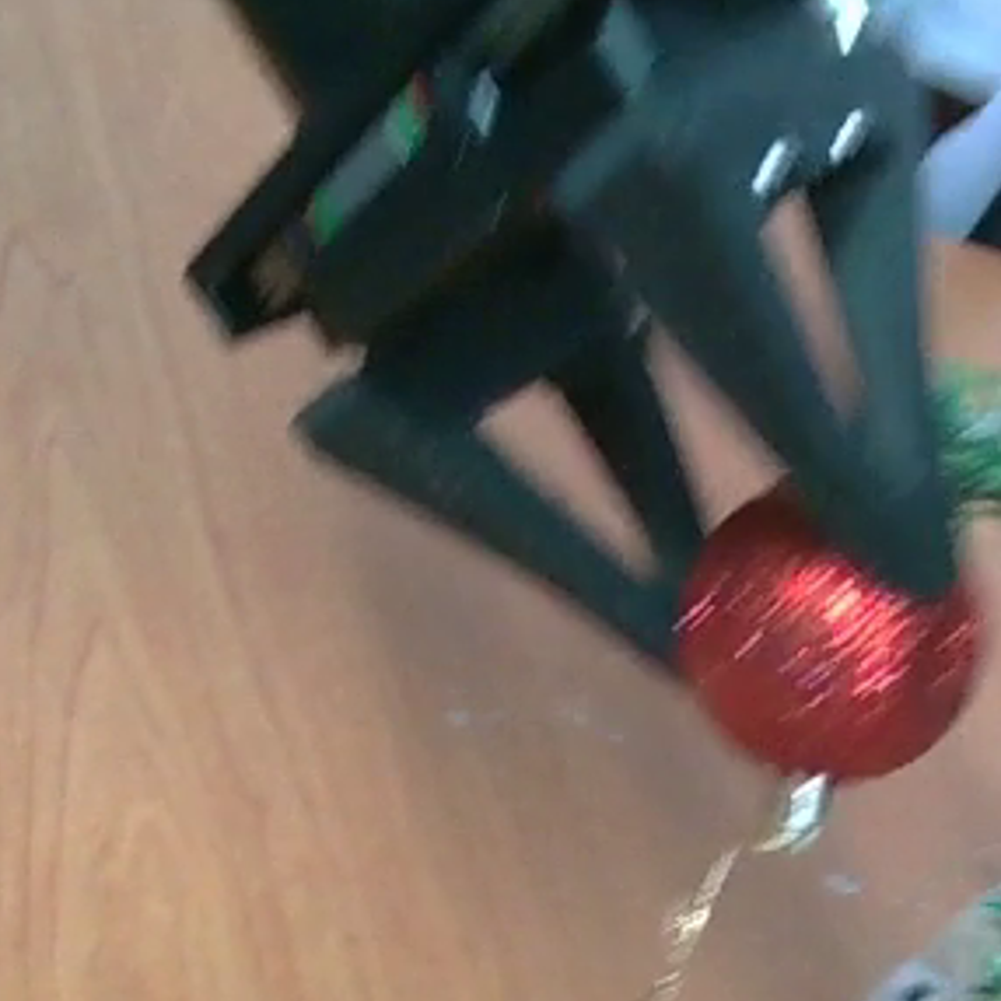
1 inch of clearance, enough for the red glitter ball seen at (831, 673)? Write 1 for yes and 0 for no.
0
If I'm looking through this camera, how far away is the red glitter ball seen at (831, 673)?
20.3 centimetres.
